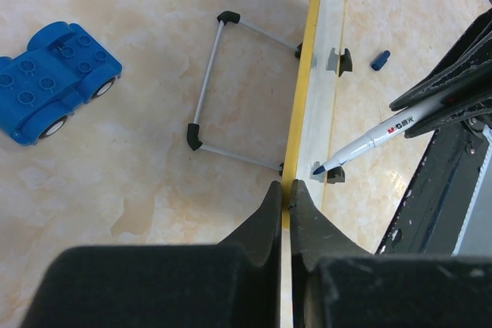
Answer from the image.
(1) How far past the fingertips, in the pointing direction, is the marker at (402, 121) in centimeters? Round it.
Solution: Along the tool axis, the marker at (402, 121) sits beyond the tool tip by 4 cm.
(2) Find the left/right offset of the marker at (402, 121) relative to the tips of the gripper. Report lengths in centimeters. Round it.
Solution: The horizontal offset in the image from the tool tip to the marker at (402, 121) is 6 cm right.
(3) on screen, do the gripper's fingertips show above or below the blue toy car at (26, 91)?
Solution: In the image, the gripper's fingertips are below the blue toy car at (26, 91).
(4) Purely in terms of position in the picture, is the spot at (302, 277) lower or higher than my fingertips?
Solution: In the picture, the spot at (302, 277) appears lower than the fingertips.
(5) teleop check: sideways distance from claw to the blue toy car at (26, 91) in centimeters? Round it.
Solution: In the left-right direction, the blue toy car at (26, 91) is displaced from the claw by 18 cm left.
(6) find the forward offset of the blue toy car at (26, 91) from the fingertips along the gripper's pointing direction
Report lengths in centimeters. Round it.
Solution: For the fingertips to be even with the blue toy car at (26, 91), the arm must advance 9 cm.
